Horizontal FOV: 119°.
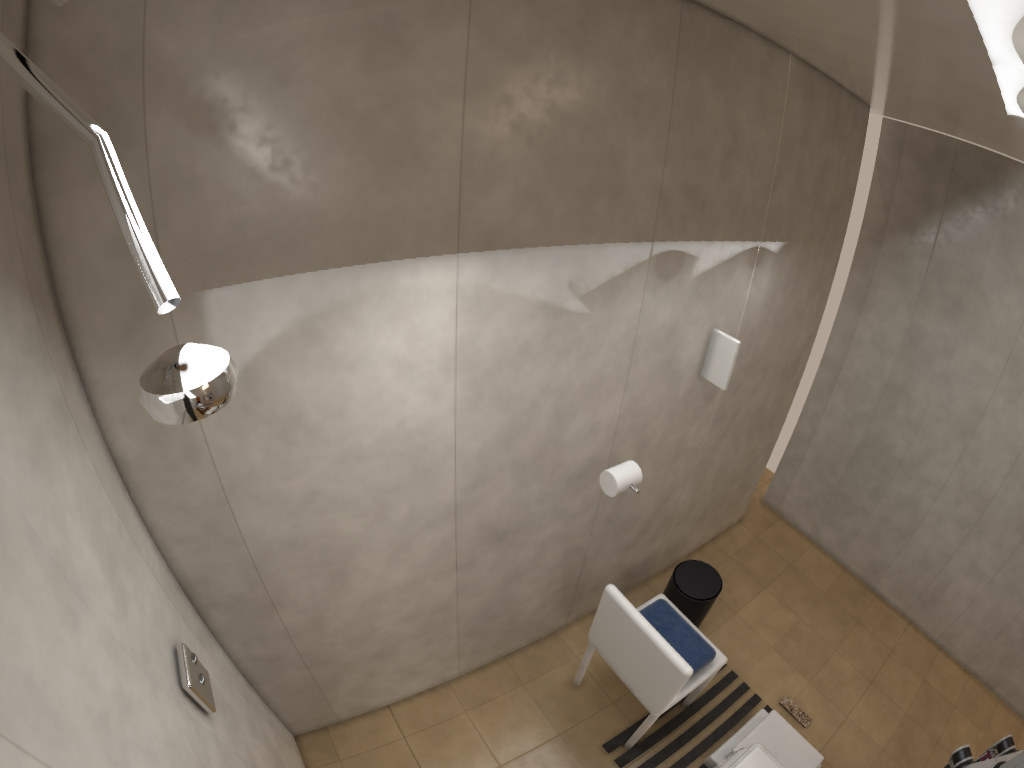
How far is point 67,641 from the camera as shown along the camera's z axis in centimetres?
38.7

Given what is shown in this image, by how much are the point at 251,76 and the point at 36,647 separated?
0.89 m

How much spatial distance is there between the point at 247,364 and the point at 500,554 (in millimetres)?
1102

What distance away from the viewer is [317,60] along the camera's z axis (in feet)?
2.23

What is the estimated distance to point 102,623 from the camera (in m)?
0.51

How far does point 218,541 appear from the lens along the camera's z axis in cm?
102.1

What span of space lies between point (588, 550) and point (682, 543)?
88.6cm

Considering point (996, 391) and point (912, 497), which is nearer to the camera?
point (996, 391)

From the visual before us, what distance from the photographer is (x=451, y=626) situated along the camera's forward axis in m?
1.73

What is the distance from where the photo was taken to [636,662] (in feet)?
4.85

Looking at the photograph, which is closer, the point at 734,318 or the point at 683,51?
the point at 683,51

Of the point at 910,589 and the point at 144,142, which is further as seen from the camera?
the point at 910,589

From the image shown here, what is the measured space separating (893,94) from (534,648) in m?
2.90

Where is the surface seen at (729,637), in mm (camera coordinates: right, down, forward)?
(1148, 1338, 2185)

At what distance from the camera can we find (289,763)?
1283mm

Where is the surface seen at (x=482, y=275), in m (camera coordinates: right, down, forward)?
(-0.066, -0.242, 1.080)

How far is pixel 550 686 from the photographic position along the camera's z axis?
6.456 feet

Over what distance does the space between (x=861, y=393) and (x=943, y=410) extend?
526 mm

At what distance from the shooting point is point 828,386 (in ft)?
8.29

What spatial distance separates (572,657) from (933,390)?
7.642 feet

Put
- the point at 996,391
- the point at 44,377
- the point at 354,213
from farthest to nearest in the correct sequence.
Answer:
the point at 996,391 > the point at 354,213 > the point at 44,377

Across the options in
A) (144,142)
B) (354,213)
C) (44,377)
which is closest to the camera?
(44,377)

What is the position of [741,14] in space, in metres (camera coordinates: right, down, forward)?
(0.634, -1.020, 0.985)
